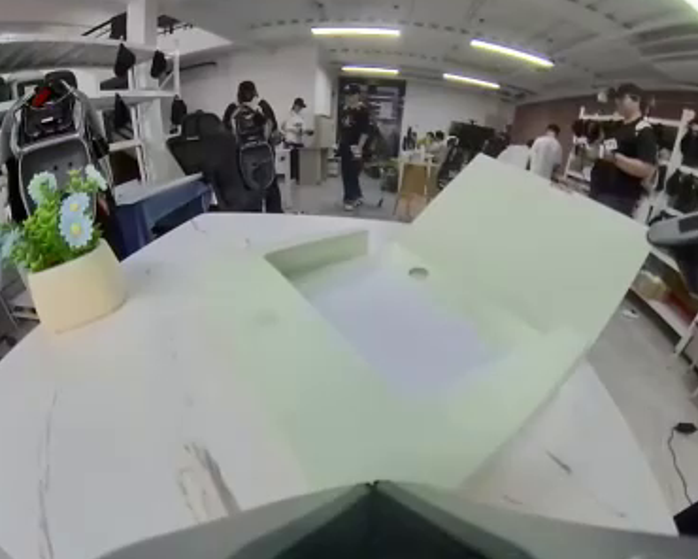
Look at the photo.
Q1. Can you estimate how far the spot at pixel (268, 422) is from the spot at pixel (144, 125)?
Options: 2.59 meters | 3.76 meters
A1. 3.76 meters

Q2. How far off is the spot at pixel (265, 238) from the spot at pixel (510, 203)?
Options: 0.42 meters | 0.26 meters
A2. 0.42 meters

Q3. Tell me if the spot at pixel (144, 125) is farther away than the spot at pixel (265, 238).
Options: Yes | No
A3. Yes

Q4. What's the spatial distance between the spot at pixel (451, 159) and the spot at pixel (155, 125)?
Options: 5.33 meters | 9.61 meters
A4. 5.33 meters

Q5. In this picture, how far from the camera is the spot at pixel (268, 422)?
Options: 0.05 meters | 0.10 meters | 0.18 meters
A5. 0.18 meters

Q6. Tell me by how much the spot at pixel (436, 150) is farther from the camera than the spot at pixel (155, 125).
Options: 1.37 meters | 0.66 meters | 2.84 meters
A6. 2.84 meters

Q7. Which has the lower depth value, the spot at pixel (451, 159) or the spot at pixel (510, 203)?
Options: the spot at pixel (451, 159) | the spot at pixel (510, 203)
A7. the spot at pixel (510, 203)

